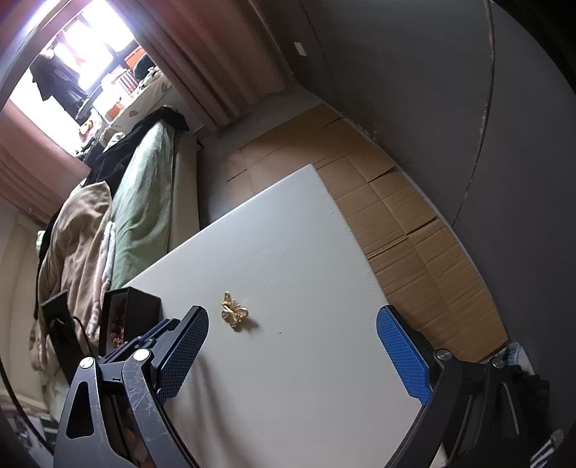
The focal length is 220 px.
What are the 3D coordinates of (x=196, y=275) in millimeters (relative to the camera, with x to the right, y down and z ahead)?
(-126, 37, 277)

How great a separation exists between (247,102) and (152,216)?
113.8cm

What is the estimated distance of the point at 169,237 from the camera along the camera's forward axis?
0.643 meters

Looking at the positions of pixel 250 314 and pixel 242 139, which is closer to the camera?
pixel 250 314

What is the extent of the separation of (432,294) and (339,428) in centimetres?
52.3

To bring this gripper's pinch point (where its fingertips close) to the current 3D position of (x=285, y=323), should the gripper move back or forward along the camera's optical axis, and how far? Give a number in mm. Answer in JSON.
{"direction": "forward", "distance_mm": 74}

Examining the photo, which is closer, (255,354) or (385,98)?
(255,354)

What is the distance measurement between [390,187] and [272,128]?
79.2 centimetres

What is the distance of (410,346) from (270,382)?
0.156 m

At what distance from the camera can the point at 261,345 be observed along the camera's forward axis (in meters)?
0.203

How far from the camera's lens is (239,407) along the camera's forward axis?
18.1 centimetres

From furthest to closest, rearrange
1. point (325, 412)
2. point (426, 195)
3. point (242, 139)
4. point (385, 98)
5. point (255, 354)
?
point (242, 139)
point (426, 195)
point (385, 98)
point (255, 354)
point (325, 412)

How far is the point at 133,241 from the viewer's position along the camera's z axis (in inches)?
18.93

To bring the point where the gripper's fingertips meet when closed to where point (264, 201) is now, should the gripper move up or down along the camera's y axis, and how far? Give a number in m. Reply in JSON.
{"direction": "up", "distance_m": 0.095}

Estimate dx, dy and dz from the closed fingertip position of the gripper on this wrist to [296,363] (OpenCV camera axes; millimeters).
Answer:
(3, 68, 53)

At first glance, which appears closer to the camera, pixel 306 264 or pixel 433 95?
pixel 306 264

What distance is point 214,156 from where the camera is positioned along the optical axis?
50.16 inches

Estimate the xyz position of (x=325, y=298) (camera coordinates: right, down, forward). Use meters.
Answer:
(0.031, 0.046, 0.196)

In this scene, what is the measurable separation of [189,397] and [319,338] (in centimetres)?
18.3

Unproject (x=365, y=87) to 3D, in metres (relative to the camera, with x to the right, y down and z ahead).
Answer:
(0.256, -0.548, 0.583)

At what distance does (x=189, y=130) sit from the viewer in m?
1.161

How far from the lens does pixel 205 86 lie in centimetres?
104.2

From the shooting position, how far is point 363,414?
0.138 m

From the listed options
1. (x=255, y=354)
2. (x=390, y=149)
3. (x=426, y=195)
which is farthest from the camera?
(x=390, y=149)

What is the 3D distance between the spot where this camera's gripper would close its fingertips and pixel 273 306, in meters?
0.091

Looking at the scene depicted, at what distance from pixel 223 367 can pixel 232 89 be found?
153.7 centimetres

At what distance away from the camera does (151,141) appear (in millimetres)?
776
